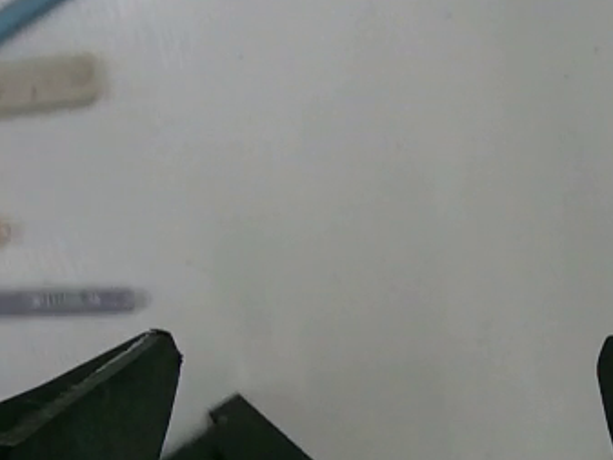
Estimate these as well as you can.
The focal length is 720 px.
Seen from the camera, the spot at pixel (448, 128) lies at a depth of 0.441 metres.
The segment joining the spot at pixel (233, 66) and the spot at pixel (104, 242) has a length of 0.110 metres.
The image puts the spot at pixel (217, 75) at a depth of 0.373 metres.
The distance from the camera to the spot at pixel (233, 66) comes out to 0.375 metres.
